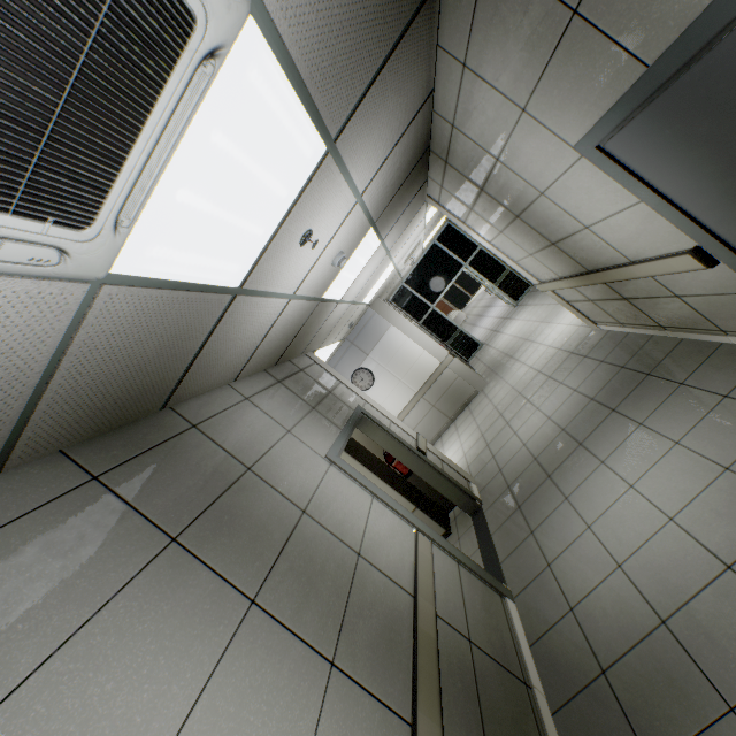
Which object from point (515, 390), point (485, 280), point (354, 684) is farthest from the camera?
point (485, 280)

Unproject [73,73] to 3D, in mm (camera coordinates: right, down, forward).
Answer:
(-631, -631, 787)

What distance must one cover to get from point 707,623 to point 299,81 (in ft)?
11.3

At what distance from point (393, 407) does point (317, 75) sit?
7.85 m

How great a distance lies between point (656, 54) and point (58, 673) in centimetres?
319

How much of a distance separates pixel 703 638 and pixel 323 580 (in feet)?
6.95

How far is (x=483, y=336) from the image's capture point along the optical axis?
1264 centimetres

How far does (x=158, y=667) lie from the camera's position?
1341 millimetres

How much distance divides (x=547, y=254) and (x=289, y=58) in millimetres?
3853

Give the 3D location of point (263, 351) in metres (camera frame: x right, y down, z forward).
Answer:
(-1.03, -0.16, 3.63)

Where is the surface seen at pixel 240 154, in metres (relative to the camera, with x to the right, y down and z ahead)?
(-0.51, -0.86, 1.49)

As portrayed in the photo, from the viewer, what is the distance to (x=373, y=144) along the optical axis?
2.56 metres

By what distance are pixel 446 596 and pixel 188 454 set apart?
2178mm

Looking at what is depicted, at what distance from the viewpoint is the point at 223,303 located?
7.27ft

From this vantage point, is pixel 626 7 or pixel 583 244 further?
pixel 583 244

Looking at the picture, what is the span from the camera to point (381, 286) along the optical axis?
8.12 meters

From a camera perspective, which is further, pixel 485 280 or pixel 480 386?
pixel 485 280

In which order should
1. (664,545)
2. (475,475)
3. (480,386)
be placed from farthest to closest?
1. (480,386)
2. (475,475)
3. (664,545)

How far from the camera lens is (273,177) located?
5.87 feet

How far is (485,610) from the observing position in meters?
3.01

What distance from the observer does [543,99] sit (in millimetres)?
2205

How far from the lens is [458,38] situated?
2238 mm

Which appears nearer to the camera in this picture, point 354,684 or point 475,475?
point 354,684
